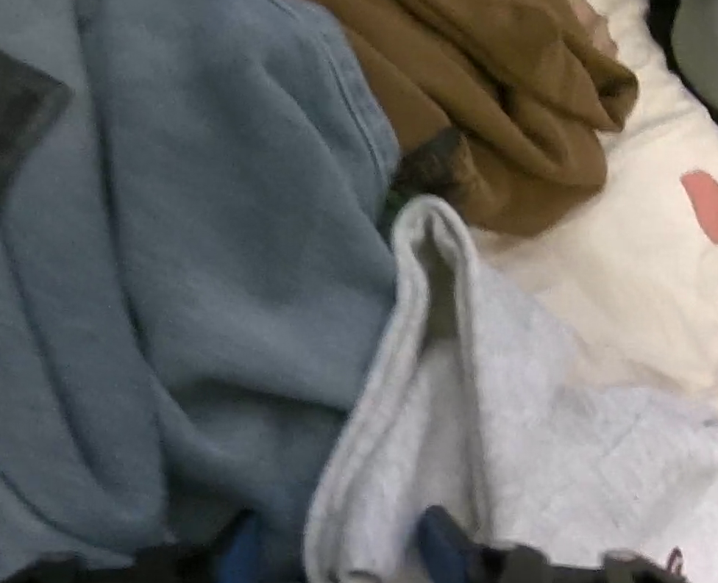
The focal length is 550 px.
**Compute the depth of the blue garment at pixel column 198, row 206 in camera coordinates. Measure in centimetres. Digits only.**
14.5

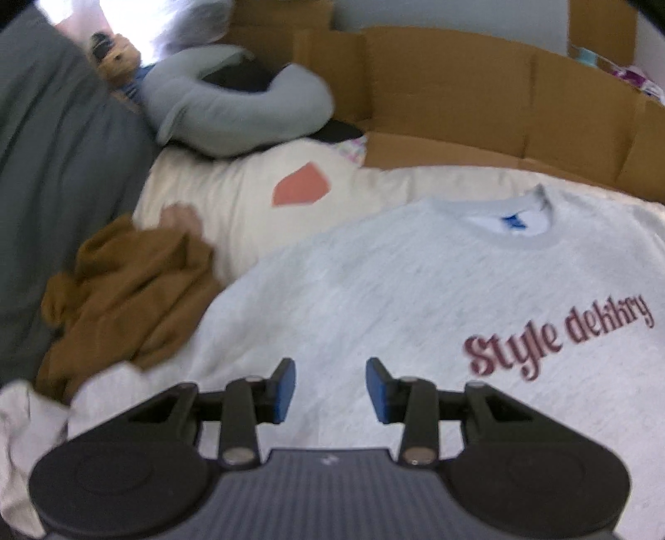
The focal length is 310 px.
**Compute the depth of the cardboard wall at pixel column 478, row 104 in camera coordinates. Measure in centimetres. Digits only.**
42.2

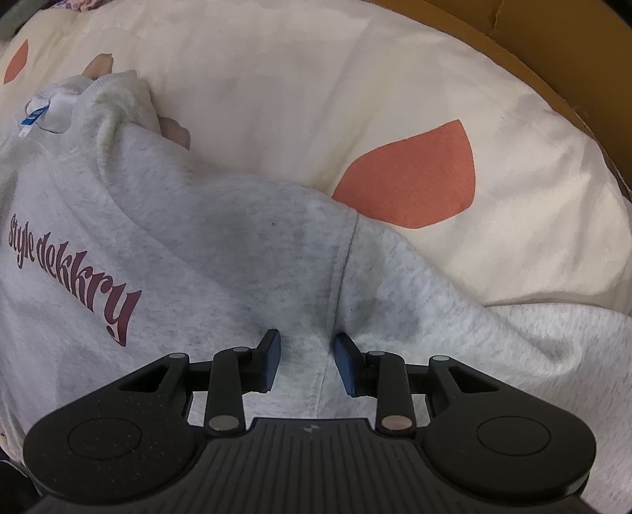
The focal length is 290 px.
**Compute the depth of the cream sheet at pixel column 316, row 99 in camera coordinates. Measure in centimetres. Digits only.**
18.1

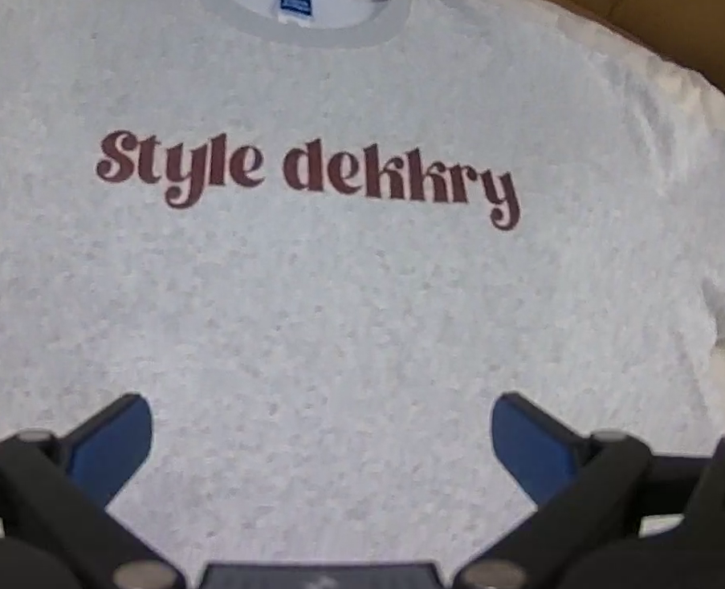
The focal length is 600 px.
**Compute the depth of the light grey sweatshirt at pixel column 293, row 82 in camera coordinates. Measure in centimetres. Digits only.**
38.0

